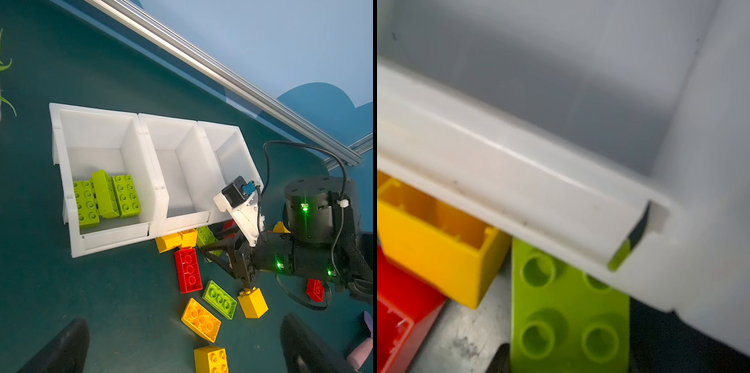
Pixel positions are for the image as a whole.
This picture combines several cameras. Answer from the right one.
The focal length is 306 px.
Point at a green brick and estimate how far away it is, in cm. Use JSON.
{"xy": [569, 310], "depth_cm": 7.7}
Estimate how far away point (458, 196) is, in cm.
7.1
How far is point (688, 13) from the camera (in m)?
0.093
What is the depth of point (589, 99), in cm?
9.6
